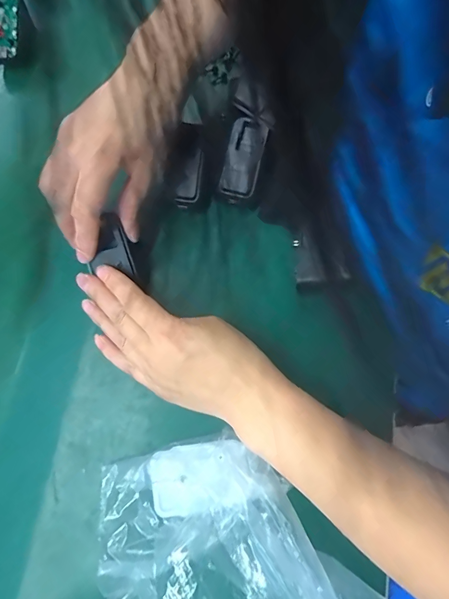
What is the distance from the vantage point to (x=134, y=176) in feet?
0.834

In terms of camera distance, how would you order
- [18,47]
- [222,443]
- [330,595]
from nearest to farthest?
[330,595] < [222,443] < [18,47]

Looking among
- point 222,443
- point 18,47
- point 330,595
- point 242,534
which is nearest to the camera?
point 330,595

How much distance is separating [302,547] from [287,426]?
0.074 metres

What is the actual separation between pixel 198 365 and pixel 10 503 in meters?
0.175

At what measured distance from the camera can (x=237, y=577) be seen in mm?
227

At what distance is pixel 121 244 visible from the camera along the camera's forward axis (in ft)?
0.897

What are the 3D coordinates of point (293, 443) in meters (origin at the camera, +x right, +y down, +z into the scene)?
(0.043, 0.089, 0.221)

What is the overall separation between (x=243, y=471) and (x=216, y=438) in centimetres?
3.0

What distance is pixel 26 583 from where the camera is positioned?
0.816 ft

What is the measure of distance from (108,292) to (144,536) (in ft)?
0.570

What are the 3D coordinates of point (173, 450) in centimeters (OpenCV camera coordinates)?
(-3.8, 11.2, 26.5)

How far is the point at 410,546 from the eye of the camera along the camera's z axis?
20.8 centimetres

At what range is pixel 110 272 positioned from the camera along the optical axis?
258mm

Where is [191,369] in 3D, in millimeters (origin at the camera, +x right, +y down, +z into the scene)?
(-21, 44, 225)

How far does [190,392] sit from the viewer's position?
0.231 meters

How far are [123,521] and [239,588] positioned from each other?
0.089 meters

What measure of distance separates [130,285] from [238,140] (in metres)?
0.153

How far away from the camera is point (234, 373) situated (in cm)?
22.2

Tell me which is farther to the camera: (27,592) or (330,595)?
(27,592)

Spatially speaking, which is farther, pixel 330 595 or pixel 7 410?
pixel 7 410

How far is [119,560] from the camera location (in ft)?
0.807
